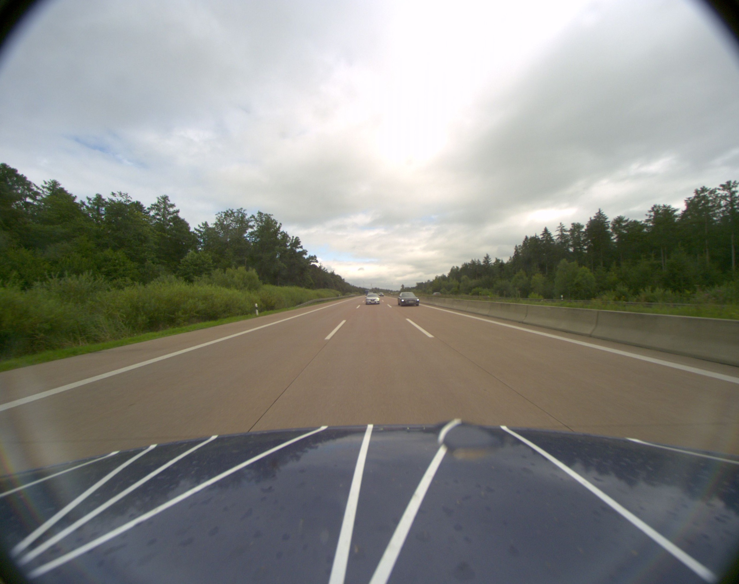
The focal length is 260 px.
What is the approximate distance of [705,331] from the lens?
205 inches

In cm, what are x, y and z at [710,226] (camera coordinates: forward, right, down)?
(6113, 7995, -1600)

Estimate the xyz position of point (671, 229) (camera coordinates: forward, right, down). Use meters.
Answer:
(72.50, 84.09, -18.31)

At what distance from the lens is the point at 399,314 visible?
18135 millimetres

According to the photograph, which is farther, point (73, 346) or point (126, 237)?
point (126, 237)

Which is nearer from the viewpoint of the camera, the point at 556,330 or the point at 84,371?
the point at 84,371

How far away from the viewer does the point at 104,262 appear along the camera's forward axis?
41.2m

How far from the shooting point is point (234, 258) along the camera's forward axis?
228 ft

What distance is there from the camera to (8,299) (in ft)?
29.7

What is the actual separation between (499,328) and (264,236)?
7212 cm

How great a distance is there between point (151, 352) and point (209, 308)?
12.0 metres

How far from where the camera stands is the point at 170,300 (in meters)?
16.5

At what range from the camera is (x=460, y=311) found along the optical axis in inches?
754

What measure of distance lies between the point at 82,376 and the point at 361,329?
8.51 metres

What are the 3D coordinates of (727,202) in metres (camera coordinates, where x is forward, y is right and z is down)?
(57.22, 78.64, -20.45)

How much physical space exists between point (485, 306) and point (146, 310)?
790 inches

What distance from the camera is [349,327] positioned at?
40.4ft

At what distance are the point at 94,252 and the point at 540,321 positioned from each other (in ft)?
188

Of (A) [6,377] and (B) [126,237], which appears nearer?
(A) [6,377]

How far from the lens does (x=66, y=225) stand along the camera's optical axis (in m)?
47.8

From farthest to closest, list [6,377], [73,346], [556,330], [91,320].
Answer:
[91,320] > [73,346] > [556,330] > [6,377]

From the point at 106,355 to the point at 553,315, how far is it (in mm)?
14955

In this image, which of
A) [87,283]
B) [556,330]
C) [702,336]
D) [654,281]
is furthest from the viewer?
[654,281]
